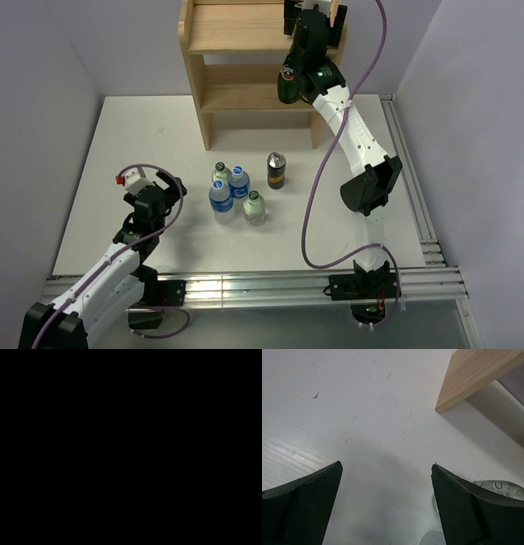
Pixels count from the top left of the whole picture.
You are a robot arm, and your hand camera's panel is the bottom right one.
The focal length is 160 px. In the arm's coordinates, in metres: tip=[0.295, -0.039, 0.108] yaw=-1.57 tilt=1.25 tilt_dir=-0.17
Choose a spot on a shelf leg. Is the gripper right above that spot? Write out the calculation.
Shelf leg: at (470, 377)
Where the gripper would land: (356, 478)
Error right in the picture ≈ 0.163 m
Error up in the picture ≈ 0.181 m
Picture right, in the arm's axes = (cos(yaw), sin(yaw)) = (cos(-1.57), sin(-1.57)) = (0.001, -1.000)
Picture up, in the arm's axes = (-sin(yaw), cos(yaw)) = (1.000, 0.001)
Move = error right · picture right + error up · picture up = 0.163 · (0.001, -1.000) + 0.181 · (1.000, 0.001) = (0.181, -0.163) m
Goal = tip + move = (0.295, -0.039) + (0.181, -0.163) = (0.476, -0.202) m
Distance to move = √(0.181² + (-0.163)²) = 0.244 m
Lined up (within 0.02 m)? 0.244 ≥ 0.02, so no
